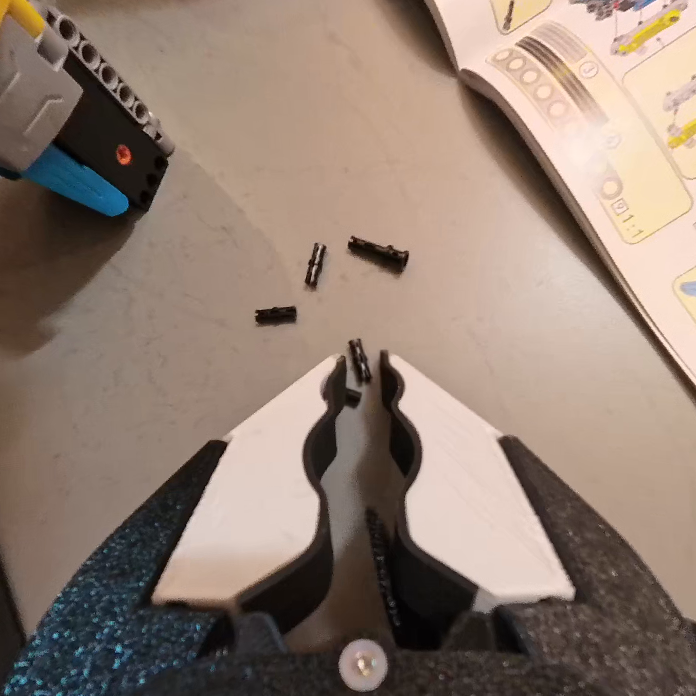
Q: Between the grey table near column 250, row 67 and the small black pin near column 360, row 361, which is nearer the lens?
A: small black pin
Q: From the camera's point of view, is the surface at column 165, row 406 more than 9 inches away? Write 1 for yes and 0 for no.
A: 0
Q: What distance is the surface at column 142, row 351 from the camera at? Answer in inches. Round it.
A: 7
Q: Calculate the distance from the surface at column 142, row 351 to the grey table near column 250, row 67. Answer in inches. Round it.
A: 5
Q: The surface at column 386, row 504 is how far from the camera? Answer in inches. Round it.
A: 6
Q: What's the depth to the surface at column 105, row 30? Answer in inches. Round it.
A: 9
